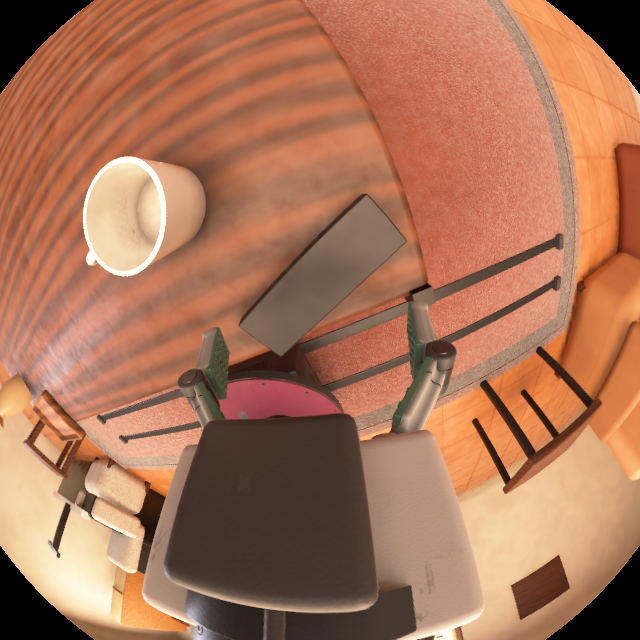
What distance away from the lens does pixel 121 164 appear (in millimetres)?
99

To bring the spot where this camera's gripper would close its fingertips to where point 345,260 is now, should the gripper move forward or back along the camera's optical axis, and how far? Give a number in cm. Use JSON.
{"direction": "forward", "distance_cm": 5.1}

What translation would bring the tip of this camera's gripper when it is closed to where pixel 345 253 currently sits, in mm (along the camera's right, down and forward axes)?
(27, -67, 47)

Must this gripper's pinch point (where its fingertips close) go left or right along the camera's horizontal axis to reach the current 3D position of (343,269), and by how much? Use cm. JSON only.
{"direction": "right", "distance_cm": 2.6}

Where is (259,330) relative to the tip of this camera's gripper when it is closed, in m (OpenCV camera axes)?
(-0.058, 0.004, 0.080)

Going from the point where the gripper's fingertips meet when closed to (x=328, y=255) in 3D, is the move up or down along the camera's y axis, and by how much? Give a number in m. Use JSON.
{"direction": "up", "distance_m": 0.065}

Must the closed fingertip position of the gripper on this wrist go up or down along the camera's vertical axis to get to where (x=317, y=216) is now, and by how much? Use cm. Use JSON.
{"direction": "up", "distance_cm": 10.3}

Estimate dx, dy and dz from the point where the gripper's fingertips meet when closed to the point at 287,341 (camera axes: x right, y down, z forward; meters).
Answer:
(-0.030, 0.016, 0.089)

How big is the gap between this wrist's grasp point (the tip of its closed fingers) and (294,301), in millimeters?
74

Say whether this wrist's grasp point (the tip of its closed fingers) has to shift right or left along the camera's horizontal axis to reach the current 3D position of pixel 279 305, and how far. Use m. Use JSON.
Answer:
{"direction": "left", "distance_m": 0.035}

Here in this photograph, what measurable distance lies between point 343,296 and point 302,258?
54mm

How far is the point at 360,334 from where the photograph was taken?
2.579ft

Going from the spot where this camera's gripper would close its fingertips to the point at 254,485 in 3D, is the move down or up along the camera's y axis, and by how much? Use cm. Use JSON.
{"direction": "down", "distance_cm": 1.9}

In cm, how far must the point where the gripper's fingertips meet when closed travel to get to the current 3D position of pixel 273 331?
9.3

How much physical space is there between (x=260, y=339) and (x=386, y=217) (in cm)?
17.4

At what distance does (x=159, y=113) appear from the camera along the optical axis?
130 mm

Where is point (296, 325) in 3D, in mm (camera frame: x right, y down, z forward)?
(-24, 6, 238)

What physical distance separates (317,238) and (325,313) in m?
0.074

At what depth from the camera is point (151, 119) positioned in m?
0.131

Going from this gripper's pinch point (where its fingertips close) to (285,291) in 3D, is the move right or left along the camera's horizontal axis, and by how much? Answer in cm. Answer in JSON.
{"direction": "left", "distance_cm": 2.8}
